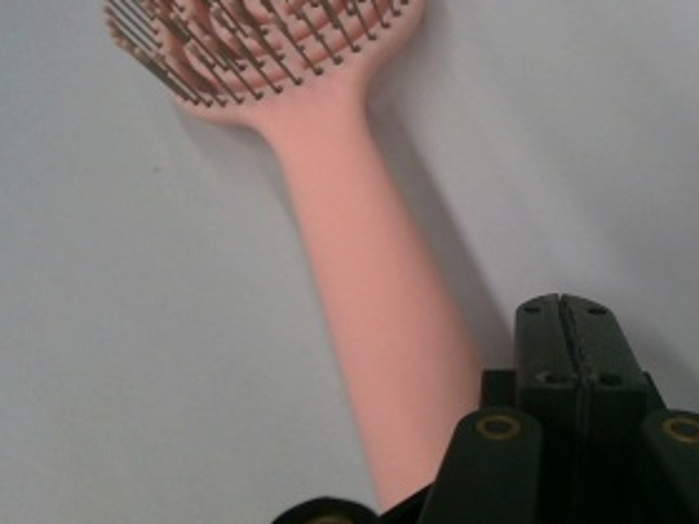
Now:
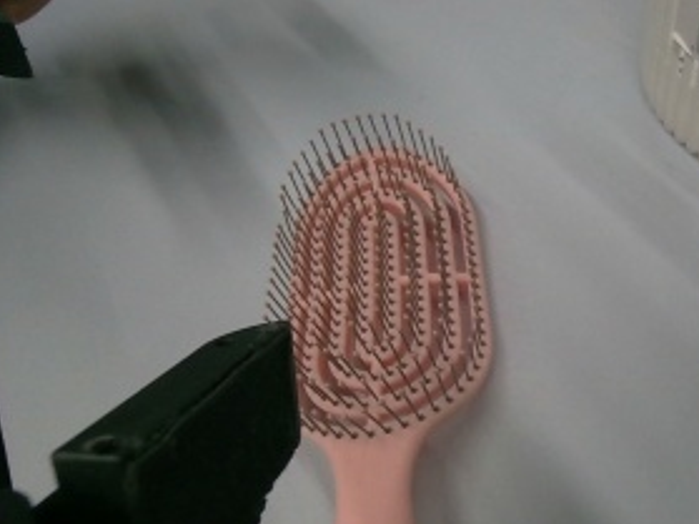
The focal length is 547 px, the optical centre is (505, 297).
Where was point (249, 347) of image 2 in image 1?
on the gripper
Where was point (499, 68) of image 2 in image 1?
out of view
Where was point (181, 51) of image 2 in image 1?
out of view
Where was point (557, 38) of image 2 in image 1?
out of view
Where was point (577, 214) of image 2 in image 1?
out of view
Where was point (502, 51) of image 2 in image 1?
out of view
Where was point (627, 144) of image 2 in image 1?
out of view
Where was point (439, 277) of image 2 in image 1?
out of view
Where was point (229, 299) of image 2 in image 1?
out of view
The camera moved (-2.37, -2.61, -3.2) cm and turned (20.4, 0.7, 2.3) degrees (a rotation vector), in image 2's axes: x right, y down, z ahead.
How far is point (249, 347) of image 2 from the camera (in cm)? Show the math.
Match in image 1: it moves with the camera, so can't triangulate
Estimated depth ≈ 6.8 cm
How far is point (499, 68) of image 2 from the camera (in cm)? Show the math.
Match in image 1: out of view, so can't triangulate
Estimated depth ≈ 26.6 cm
